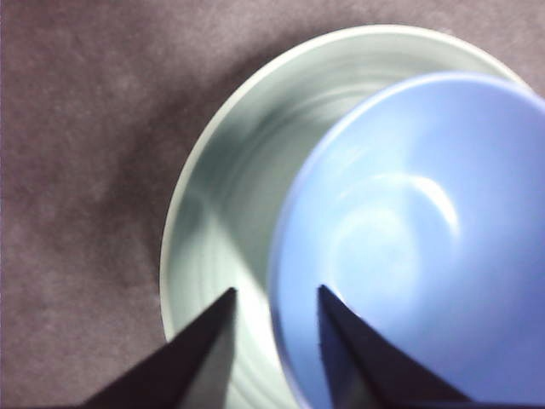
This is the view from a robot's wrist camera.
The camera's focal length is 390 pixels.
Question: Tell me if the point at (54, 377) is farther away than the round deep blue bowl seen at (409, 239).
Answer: no

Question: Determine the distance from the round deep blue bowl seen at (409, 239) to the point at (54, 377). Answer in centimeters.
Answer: The distance is about 16.2cm.

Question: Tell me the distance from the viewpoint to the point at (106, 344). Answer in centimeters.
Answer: Estimated at 15.8cm.

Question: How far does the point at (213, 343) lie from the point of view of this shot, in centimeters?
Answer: The point at (213, 343) sits about 8.9cm away.

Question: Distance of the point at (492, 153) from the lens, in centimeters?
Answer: I'd estimate 15.7cm.

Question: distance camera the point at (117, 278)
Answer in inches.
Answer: I'd say 6.3in.

